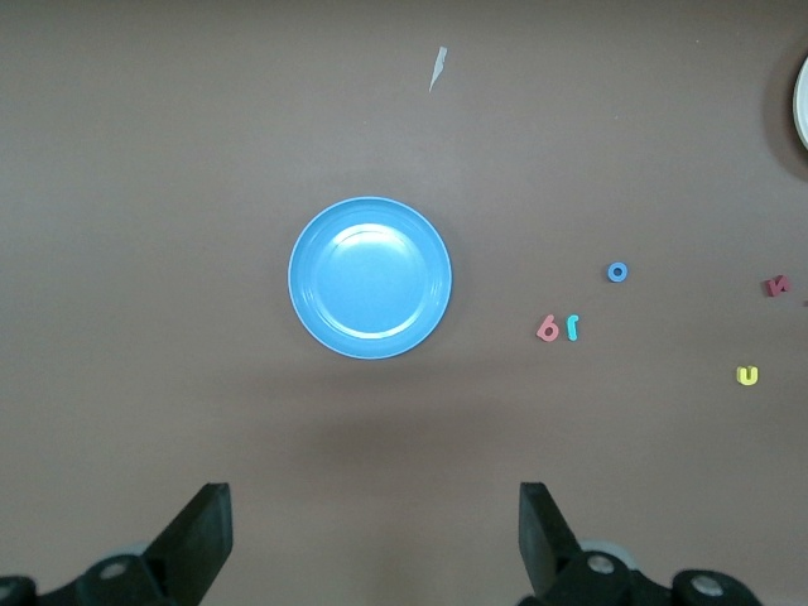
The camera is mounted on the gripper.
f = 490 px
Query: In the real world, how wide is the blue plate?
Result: About 0.198 m.
